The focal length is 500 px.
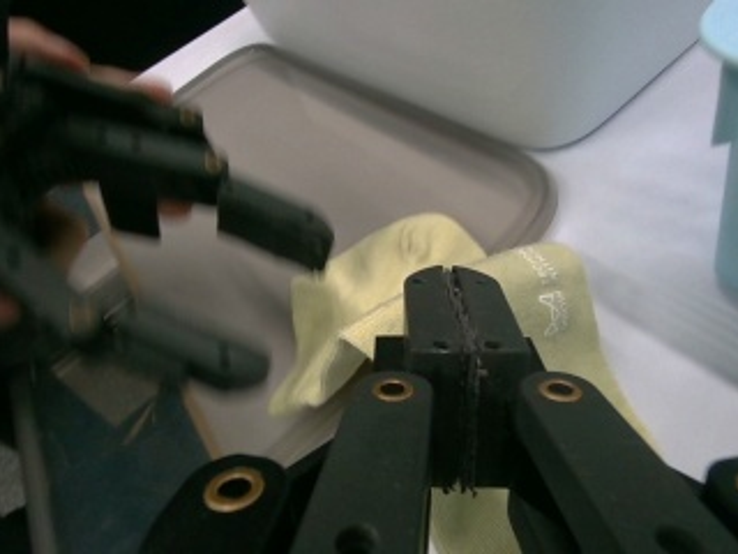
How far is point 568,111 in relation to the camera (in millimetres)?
192

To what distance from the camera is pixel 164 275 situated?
0.259m

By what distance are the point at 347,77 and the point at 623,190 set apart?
186 millimetres

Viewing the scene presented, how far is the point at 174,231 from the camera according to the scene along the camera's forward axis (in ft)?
0.922

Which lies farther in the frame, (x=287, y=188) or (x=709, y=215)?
(x=287, y=188)

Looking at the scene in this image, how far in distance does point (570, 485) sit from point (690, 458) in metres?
0.097

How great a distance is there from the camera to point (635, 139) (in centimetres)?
19.8

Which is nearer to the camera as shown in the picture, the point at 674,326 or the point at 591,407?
the point at 591,407

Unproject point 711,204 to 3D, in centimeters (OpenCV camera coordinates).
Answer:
(12.0, -2.6, 16.6)

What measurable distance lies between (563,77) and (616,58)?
0.98 inches

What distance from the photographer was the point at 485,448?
78mm

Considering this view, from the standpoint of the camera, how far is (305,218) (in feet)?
0.532

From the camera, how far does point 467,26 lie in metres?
0.180

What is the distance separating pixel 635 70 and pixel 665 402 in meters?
0.137

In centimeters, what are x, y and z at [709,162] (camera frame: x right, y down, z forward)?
(12.7, -4.3, 17.7)

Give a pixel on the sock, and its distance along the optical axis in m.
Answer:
(529, 287), 0.138 m

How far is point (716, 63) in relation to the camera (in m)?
0.207

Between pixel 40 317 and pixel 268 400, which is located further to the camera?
pixel 268 400
